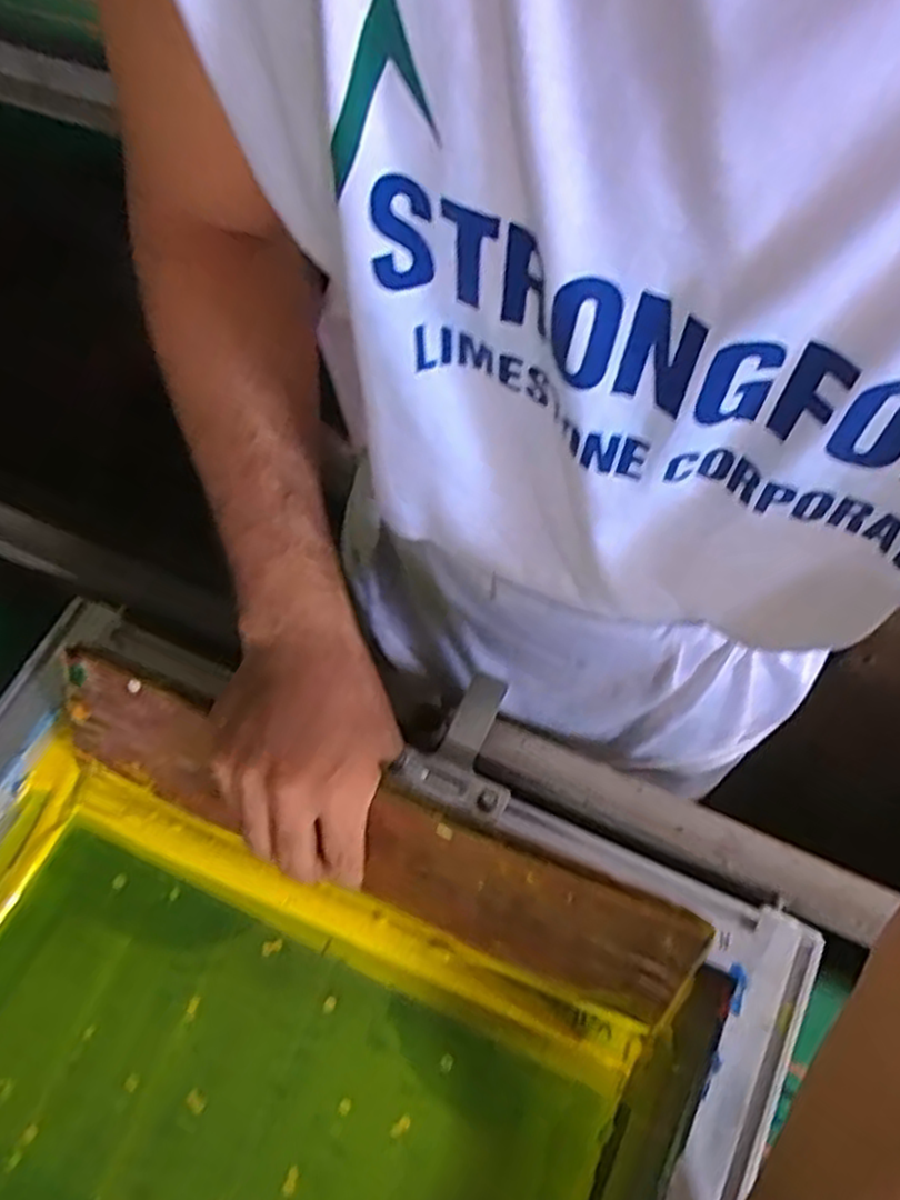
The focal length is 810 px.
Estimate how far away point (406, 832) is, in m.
0.45
